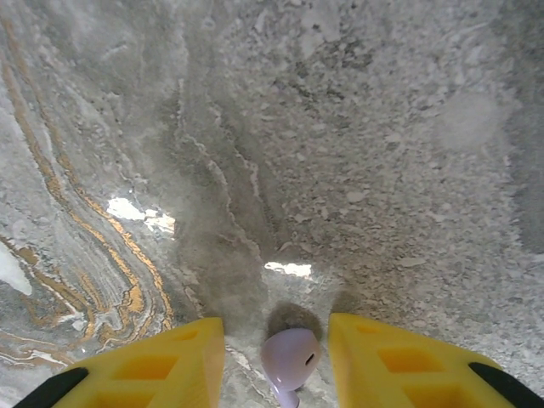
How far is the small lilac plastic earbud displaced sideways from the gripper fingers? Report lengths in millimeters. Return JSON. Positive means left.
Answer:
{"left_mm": -4}
